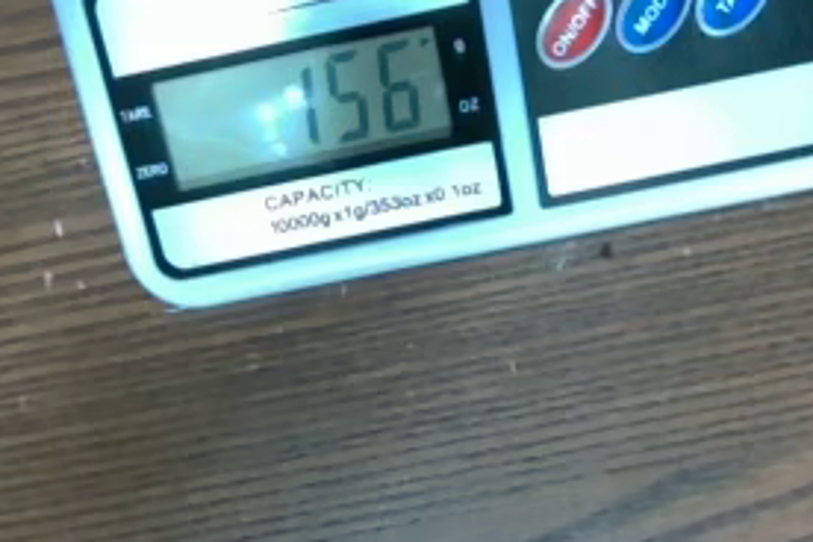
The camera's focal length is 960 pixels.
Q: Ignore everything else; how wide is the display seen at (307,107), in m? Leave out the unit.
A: 0.020
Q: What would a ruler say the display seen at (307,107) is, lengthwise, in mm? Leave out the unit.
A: 52
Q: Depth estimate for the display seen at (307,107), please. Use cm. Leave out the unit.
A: 17.4
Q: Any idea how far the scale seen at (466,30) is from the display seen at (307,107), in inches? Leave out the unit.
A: 1.2
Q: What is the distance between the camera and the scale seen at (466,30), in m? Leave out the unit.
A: 0.170
